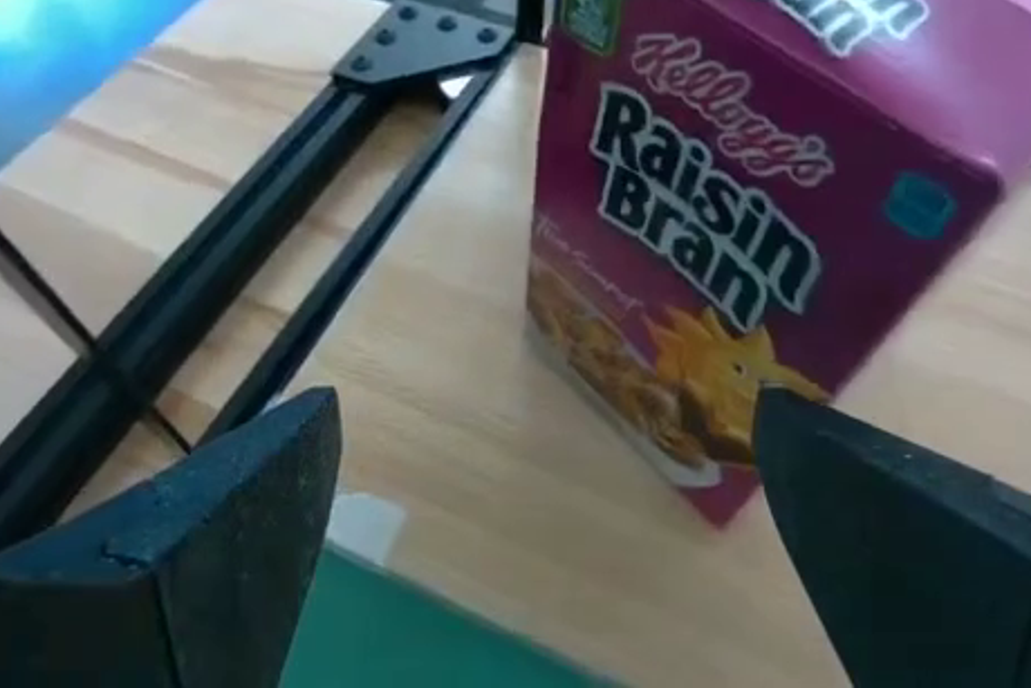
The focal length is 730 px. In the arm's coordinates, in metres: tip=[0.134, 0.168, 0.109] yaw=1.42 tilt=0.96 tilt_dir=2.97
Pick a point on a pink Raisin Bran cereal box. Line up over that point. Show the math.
Pink Raisin Bran cereal box: at (819, 84)
Going straight down, the gripper lands at: (514, 562)
Error right in the image ≈ 0.032 m
Error up in the image ≈ 0.029 m
Image right, in the arm's axes = (cos(yaw), sin(yaw)) = (cos(1.42), sin(1.42)) = (0.150, 0.989)
Image up, in the arm's axes = (-sin(yaw), cos(yaw)) = (-0.989, 0.150)
Move = error right * image right + error up * image up = 0.032 * (0.150, 0.989) + 0.029 * (-0.989, 0.150) = (-0.024, 0.036) m
Target = tip + move = (0.134, 0.168) + (-0.024, 0.036) = (0.110, 0.204) m
Distance to move = sqrt((-0.024)^2 + 0.036^2) = 0.043 m
Lined up already (within 0.02 m)? 0.043 >= 0.02, so no
